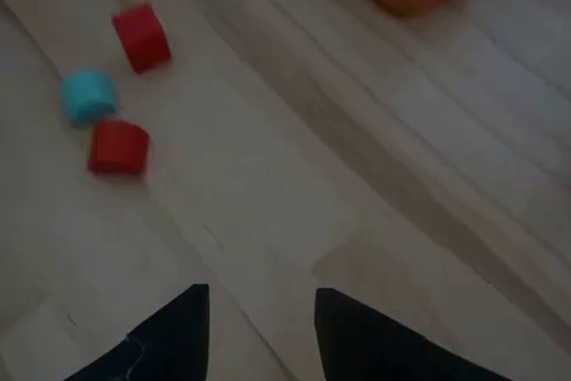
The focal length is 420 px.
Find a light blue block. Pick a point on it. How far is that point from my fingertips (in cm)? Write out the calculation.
Where the fingertips would meet: at (267, 301), depth: about 10.9 cm
Light blue block: at (87, 91), depth: about 29.1 cm
Ahead = object depth - fingertip depth = 29.1 - 10.9 = 18.2 cm
Right of the fingertips: about -10.7 cm
Down from the fingertips: about -11.4 cm
Distance = sqrt(ahead^2 + right^2 + down^2) = sqrt(18.2^2 + (-10.7)^2 + (-11.4)^2) = 24.0 cm
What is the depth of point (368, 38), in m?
0.307
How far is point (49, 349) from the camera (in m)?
0.254
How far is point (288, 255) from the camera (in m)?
0.261
